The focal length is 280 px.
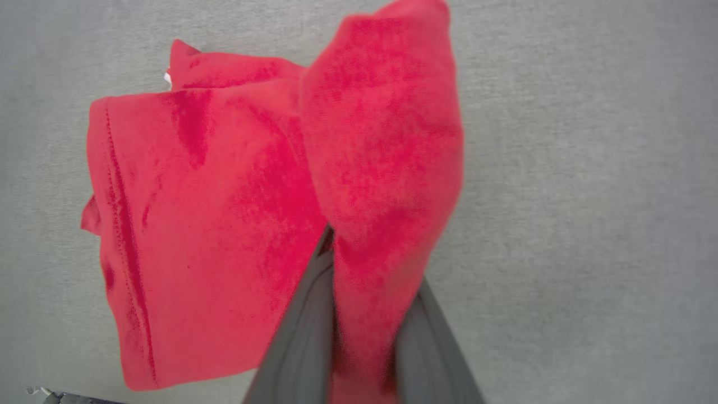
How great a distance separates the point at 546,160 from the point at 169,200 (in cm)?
22.0

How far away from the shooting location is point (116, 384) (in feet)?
0.64

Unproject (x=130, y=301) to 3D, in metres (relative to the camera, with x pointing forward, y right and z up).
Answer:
(0.171, -0.146, -0.066)

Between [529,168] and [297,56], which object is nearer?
[529,168]

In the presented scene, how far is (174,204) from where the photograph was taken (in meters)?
0.16

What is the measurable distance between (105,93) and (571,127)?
30.9cm

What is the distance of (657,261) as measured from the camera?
143mm

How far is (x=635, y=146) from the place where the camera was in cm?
14.7

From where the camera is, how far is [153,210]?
165 millimetres

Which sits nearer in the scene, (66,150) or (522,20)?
(522,20)

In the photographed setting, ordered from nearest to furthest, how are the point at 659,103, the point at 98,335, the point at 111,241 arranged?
the point at 659,103 → the point at 111,241 → the point at 98,335

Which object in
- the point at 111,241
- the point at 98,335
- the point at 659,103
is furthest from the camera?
the point at 98,335

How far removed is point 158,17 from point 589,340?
0.35 meters

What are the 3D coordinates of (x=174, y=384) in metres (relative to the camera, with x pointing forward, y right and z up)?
(0.176, -0.122, -0.123)

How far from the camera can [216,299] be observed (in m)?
0.16

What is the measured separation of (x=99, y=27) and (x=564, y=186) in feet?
1.13

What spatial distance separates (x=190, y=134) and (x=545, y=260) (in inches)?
8.49

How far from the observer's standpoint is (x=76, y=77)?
20.0 centimetres

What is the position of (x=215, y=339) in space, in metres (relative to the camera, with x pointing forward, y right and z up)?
(0.164, -0.087, -0.086)

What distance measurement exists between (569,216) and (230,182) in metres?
0.19

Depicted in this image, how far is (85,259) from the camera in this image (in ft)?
0.63

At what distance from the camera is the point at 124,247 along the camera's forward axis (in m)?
0.17

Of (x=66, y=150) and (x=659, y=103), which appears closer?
(x=659, y=103)
